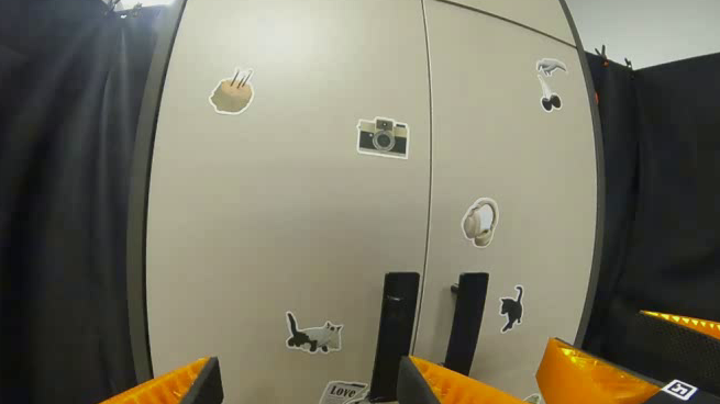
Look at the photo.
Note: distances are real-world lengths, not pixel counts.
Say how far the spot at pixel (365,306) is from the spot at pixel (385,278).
0.045 m

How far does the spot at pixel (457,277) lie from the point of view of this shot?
0.311 m

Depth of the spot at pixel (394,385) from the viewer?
0.264 m

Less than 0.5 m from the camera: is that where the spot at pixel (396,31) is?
yes

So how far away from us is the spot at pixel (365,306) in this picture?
0.293 m

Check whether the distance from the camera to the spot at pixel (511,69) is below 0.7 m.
yes

